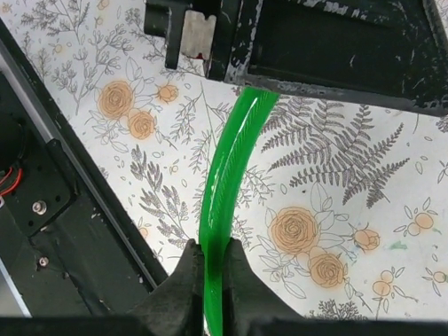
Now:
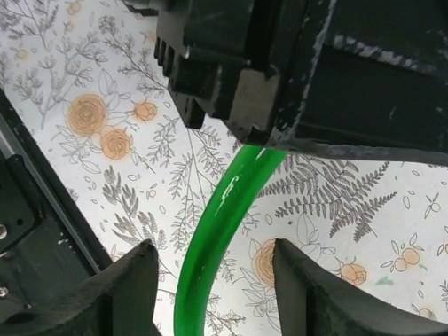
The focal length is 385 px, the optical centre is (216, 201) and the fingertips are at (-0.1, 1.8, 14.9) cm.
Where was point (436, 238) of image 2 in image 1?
out of view
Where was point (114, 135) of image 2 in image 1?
[140, 116]
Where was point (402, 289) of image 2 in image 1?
[415, 253]
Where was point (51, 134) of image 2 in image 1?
[85, 119]
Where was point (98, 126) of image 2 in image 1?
[126, 109]
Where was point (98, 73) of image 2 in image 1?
[125, 61]
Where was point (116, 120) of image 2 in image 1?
[142, 102]
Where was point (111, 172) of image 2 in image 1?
[137, 150]
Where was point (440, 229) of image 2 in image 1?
out of view
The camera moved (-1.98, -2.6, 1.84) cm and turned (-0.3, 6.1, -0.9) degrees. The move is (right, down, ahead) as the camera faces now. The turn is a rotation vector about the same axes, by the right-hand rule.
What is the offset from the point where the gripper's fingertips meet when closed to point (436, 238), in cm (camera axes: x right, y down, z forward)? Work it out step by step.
Match in image 1: out of view, so can't triangulate
Depth: about 28.5 cm
Right of the camera = (x - centre x) * depth / focal length = (436 - 216) * 28.5 / 385 = 16.3 cm
Down from the camera = (y - centre y) * depth / focal length = (238 - 201) * 28.5 / 385 = 2.7 cm
From the fingertips = (right, down, depth) - fingertips = (16.3, 2.7, 28.5) - (-0.1, 1.8, 14.9) = (16.4, 0.9, 13.6) cm
Would the fingertips close on that exact spot? no
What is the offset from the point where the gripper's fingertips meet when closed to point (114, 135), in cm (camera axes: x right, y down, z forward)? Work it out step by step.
Match in image 1: (140, 116)
Lens distortion: small
Corrected for the turn = (140, 116) rotated by (0.3, -6.1, 0.9) degrees = (98, 110)
Parallax in y = 110 - 135 = -25 px
Pixels from centre = 110 - 201 = -91 px
Depth = (focal length * move down - pixels from centre * move ahead) / parallax = (385 * (-2.6) - (-91) * 1.84) / (-25) = (-1001 - (-167.44)) / (-25) = -833.56 / (-25) = 33.3 cm
Right of the camera = (x - centre x) * depth / focal length = (114 - 216) * 33.3 / 385 = -8.8 cm
Down from the camera = (y - centre y) * depth / focal length = (135 - 201) * 33.3 / 385 = -5.7 cm
From the fingertips = (right, down, depth) - fingertips = (-8.8, -5.7, 33.3) - (-0.1, 1.8, 14.9) = (-8.7, -7.5, 18.4) cm
Would the fingertips close on that exact spot? no
